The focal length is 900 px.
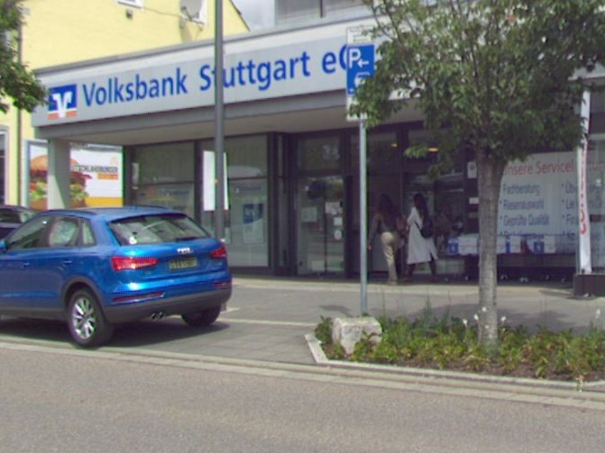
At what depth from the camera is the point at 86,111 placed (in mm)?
19991

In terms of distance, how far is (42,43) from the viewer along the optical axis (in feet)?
100

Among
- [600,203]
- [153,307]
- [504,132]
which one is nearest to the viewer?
[504,132]

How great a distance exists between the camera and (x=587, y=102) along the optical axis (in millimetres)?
8365

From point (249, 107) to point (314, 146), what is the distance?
3.89 meters

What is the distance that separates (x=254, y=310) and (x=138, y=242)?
3.42 m

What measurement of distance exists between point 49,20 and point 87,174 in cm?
498

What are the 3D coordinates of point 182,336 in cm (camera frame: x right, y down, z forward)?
(-146, 134, 1191)

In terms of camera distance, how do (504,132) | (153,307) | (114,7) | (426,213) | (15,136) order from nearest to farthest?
(504,132) → (153,307) → (426,213) → (15,136) → (114,7)

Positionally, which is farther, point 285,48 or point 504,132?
point 285,48

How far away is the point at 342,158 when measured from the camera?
1906cm

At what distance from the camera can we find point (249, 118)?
1708 centimetres

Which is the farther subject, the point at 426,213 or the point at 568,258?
the point at 426,213

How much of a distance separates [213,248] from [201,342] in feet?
3.69

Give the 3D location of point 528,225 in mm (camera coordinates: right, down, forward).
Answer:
(4164, -6, 16180)

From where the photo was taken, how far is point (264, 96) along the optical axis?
1658cm

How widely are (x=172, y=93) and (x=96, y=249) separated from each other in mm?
7711

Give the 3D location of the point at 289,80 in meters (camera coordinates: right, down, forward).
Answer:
(-0.19, -2.52, 16.16)

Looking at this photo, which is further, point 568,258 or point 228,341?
point 568,258

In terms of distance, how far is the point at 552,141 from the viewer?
8.19m

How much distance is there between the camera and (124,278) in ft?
35.4

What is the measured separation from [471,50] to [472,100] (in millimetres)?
463

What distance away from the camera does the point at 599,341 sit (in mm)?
9625
